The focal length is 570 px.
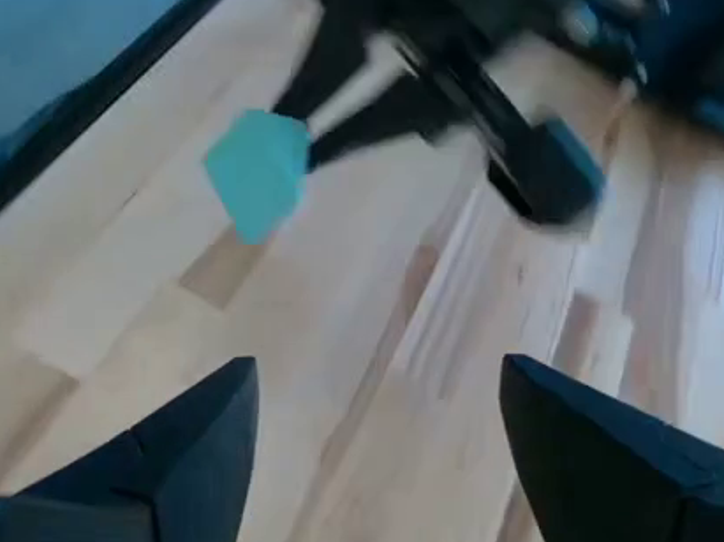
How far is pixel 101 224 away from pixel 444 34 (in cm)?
21.1

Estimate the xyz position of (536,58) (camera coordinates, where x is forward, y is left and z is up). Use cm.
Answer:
(47.2, -14.0, 17.1)

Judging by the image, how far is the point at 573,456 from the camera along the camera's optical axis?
81 mm

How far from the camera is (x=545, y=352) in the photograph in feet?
1.134

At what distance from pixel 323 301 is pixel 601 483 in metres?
0.255

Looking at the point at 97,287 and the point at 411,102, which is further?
the point at 97,287

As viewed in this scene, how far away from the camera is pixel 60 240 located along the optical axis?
0.300 metres

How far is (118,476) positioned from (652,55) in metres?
0.520

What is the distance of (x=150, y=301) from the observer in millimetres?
297

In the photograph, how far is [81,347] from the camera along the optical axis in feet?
0.910

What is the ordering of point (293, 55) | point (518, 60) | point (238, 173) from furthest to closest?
point (518, 60)
point (293, 55)
point (238, 173)

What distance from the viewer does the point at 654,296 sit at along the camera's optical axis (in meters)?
0.388

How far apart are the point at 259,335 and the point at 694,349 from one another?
0.278 metres

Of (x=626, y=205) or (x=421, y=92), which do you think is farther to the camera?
(x=626, y=205)

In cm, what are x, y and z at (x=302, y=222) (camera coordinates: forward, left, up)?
(34.4, 3.6, 2.9)

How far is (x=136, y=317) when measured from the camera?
29.1 cm

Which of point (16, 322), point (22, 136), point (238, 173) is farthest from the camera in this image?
point (22, 136)

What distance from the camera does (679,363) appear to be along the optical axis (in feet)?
1.206

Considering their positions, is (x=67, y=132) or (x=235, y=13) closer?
(x=67, y=132)

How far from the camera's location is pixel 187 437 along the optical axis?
71mm

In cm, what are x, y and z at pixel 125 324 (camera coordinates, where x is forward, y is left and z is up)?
(28.8, 12.2, -2.8)

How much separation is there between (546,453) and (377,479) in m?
0.213

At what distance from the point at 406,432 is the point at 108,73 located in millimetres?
287
